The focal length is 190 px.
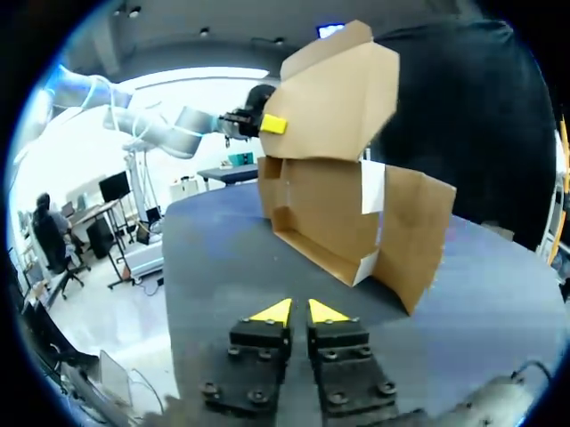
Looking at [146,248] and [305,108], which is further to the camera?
[146,248]

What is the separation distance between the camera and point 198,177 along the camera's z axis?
2.530 m

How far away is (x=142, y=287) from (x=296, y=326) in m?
1.733

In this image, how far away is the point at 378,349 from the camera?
129 mm

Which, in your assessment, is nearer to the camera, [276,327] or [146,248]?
[276,327]

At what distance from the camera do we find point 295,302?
192 millimetres

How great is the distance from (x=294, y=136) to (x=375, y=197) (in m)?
0.132

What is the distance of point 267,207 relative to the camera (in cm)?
39.0

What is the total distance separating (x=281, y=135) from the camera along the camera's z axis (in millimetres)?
243

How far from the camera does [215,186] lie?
99.36 inches

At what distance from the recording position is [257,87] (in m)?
0.269

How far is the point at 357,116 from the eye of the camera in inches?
5.29

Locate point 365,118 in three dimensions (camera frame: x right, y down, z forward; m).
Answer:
(0.055, -0.090, 0.126)

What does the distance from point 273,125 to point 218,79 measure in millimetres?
3582

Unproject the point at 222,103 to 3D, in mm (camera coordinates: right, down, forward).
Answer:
(-1366, -2248, 2597)

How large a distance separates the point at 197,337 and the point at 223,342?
2.9 centimetres

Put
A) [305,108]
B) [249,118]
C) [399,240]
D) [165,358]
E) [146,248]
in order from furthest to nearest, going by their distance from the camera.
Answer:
[146,248] → [165,358] → [249,118] → [305,108] → [399,240]
